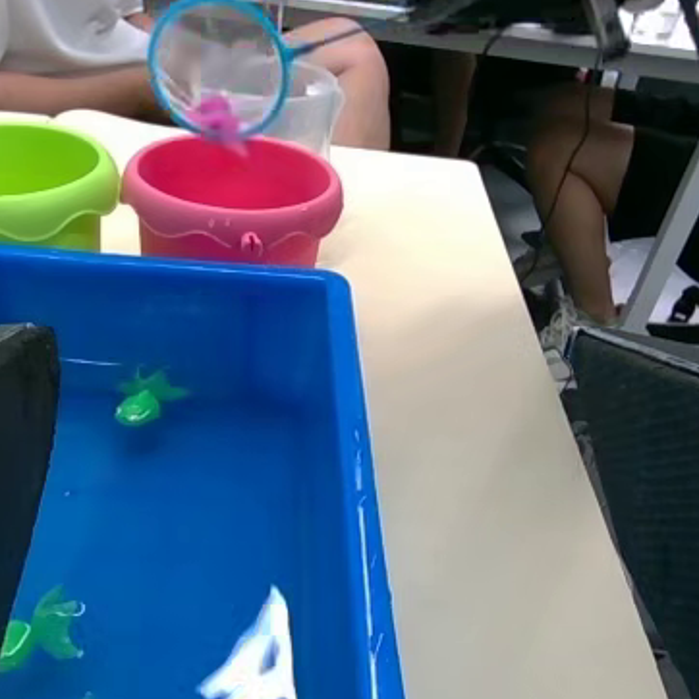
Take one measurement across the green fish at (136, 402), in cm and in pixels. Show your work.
Physical span: about 2.9 cm
Edge pixels: (117, 417), (166, 380)
Apparent span = sqrt((166 - 117)^2 + (417 - 380)^2) = 61 px
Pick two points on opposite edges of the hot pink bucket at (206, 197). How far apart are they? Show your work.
Physical span: about 10.9 cm
Edge pixels: (122, 193), (341, 206)
Apparent span = sqrt((341 - 122)^2 + (206 - 193)^2) = 219 px
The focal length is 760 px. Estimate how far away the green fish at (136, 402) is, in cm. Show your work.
Depth = focal length * physical span / apparent span = 760 * 2.9 / 61 = 36.1 cm
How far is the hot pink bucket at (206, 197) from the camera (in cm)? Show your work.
Depth = focal length * physical span / apparent span = 760 * 10.9 / 219 = 37.8 cm
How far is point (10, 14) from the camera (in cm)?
83.2
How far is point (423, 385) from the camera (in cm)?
41.4
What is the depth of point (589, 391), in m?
0.094
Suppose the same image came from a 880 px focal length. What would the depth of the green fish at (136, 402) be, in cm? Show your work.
Depth = focal length * physical span / apparent span = 880 * 2.9 / 61 = 41.8 cm
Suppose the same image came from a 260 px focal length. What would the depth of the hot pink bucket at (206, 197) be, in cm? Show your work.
Depth = focal length * physical span / apparent span = 260 * 10.9 / 219 = 12.9 cm
